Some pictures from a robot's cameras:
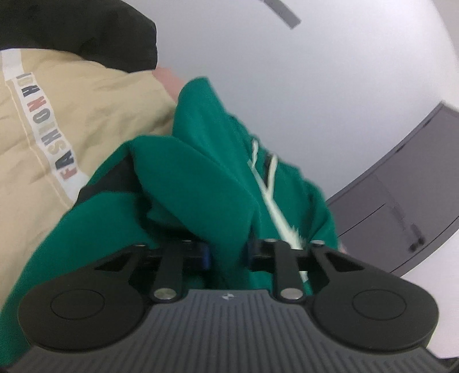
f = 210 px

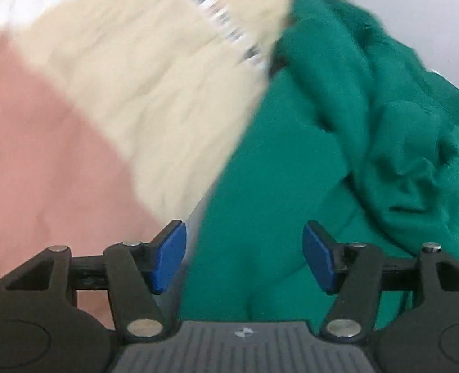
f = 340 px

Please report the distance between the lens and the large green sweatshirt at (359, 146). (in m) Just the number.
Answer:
0.31
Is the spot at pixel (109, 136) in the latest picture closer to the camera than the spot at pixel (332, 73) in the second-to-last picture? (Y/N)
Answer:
Y.
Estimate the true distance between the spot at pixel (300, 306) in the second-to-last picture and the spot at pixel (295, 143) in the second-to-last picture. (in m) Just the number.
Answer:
1.58
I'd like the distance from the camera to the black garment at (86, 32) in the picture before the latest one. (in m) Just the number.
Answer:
0.19
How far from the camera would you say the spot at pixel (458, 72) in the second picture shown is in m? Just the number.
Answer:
1.42
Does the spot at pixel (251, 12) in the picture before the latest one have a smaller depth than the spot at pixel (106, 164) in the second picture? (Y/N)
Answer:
N.
